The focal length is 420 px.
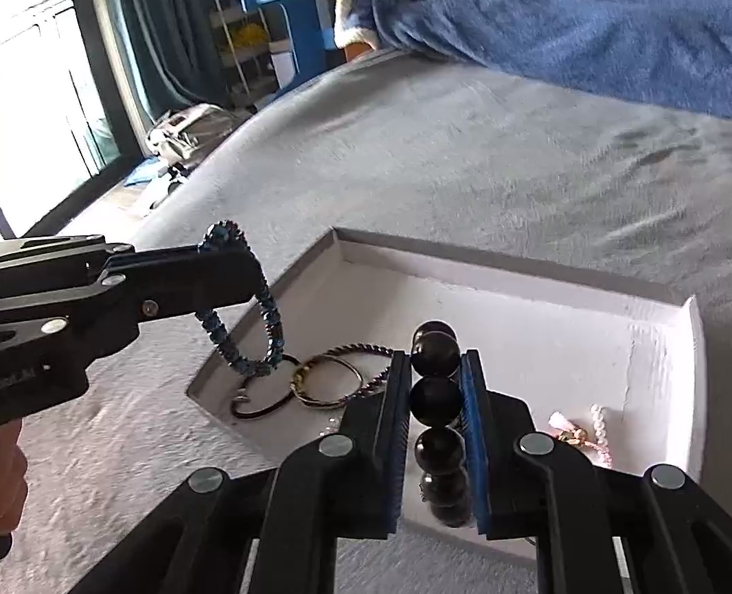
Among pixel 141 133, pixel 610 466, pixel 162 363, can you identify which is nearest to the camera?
pixel 610 466

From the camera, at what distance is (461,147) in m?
0.511

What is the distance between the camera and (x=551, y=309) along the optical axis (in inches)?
11.24

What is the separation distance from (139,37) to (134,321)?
1.983m

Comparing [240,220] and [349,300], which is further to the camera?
[240,220]

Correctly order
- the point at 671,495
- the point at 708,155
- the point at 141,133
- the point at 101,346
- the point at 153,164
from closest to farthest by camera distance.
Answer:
1. the point at 671,495
2. the point at 101,346
3. the point at 708,155
4. the point at 153,164
5. the point at 141,133

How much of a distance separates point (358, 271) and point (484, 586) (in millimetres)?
265

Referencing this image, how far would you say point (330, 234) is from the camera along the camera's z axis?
36.1 cm

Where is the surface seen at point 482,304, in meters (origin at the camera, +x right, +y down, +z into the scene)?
(0.086, 0.006, 0.308)

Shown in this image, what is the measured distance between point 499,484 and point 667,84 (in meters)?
0.827

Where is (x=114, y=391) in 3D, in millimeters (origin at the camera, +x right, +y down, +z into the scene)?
(-227, 87, 323)

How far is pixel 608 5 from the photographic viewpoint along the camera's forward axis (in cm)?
58.8

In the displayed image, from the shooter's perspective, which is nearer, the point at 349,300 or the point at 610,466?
the point at 610,466

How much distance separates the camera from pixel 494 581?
17.2 centimetres

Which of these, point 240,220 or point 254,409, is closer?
point 254,409

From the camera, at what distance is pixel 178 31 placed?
5.198 feet

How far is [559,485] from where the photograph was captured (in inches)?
2.54

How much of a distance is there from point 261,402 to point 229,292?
170 mm

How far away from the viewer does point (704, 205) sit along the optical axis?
335 millimetres

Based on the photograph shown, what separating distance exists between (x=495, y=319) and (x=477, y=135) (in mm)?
336

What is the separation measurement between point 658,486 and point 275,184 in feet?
1.738

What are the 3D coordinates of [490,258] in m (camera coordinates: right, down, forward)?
(0.090, -0.028, 0.296)

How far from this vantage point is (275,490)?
71 millimetres
